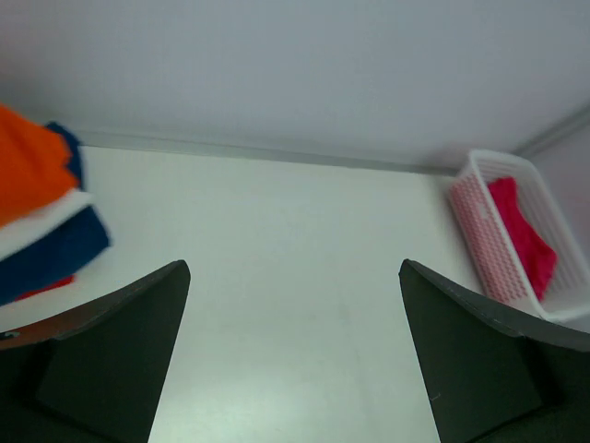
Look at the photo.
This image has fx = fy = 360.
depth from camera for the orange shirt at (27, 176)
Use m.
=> 0.304 m.
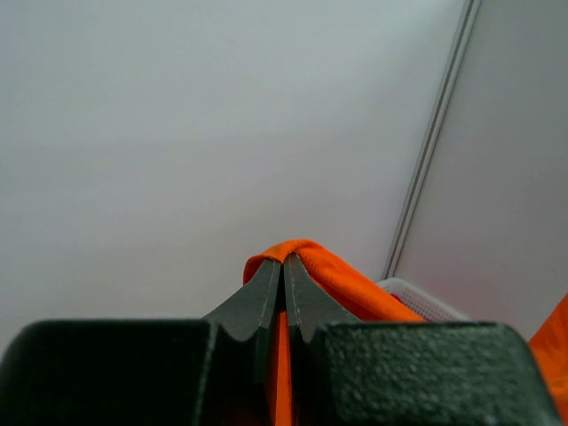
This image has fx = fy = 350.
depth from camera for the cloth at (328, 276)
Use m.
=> 0.176 m.
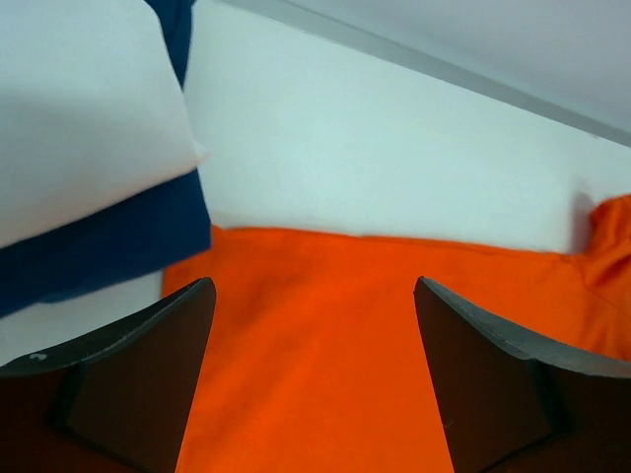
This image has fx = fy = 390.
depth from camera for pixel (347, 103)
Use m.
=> 0.294 m.
